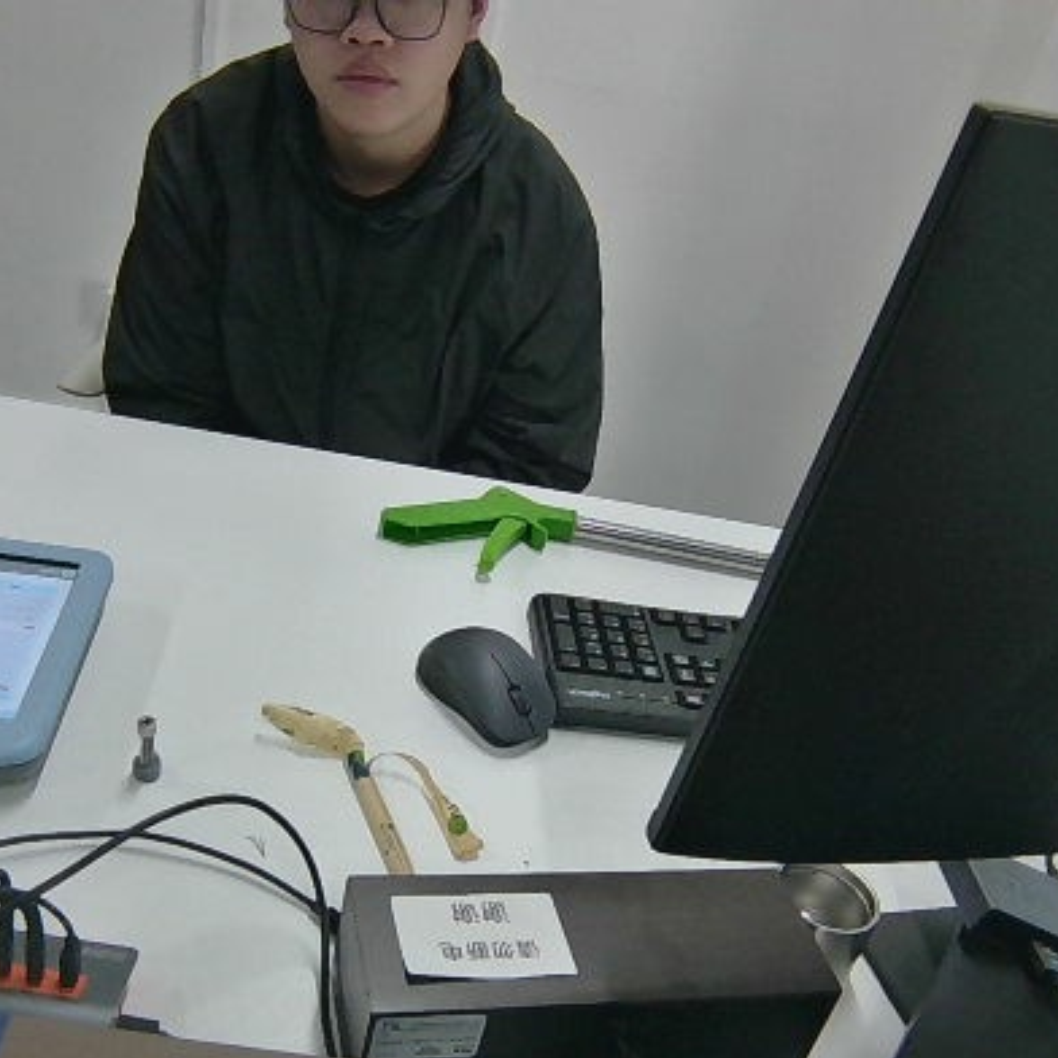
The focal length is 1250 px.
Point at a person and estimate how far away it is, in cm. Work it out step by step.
Pixel: (365, 244)
Endpoints: (141, 181), (596, 257)
Size in pixels = √((596 − 141)² + (257 − 181)²) = 461 px
True size ≈ 40.9 cm
Depth = focal length × true size ÷ size in pixels = 1250 × 40.9 ÷ 461 = 110.9 cm
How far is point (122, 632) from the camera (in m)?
0.82
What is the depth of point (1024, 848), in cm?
58.1
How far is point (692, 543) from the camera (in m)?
1.03
